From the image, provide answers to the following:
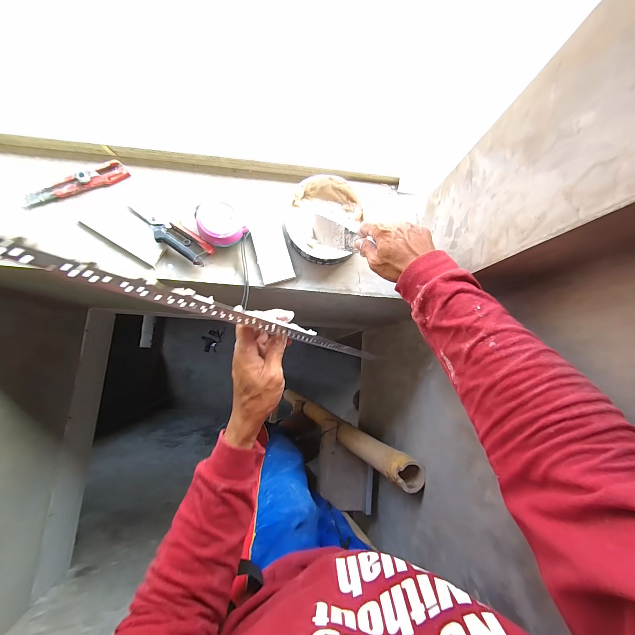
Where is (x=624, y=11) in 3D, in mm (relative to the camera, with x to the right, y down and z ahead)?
(228, -227, 208)

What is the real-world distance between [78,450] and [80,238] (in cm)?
92.6

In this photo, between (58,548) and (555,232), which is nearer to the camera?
(555,232)

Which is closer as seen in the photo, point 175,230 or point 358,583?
point 358,583

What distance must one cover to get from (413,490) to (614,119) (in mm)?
642

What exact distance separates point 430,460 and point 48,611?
125.9 cm

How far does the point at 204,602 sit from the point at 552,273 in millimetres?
518

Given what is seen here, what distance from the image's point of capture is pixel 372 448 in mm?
705

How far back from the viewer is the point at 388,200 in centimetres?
80.1

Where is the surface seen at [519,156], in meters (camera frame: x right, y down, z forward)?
(0.214, -0.170, 0.297)

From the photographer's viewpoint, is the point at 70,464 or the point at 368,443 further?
the point at 70,464

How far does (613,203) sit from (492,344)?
0.456 ft

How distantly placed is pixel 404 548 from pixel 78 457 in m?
1.117

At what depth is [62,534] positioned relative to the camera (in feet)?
3.180

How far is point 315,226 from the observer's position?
477 millimetres

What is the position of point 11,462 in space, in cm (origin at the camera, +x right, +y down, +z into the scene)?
(-83.3, 39.3, 76.5)

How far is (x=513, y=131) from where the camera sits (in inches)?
12.17

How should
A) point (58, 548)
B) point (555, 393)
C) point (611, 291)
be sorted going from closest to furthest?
point (555, 393) → point (611, 291) → point (58, 548)

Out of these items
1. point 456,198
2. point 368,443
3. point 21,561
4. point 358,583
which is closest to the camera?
point 358,583

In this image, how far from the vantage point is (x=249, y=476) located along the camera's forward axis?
336 millimetres

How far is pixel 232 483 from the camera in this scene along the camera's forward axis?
314mm

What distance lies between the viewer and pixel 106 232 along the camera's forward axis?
0.477 m

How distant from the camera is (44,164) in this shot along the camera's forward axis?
0.710 meters
